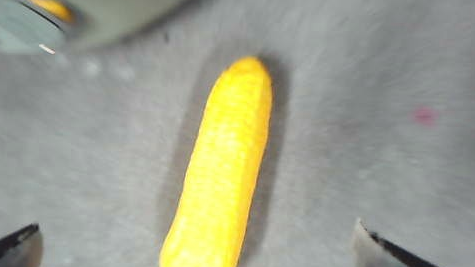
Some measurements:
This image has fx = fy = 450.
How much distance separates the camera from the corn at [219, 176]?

roughly 24.1 centimetres

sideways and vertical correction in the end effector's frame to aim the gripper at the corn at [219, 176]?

right: 0.7 centimetres / down: 2.8 centimetres

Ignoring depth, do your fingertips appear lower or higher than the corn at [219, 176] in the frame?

lower

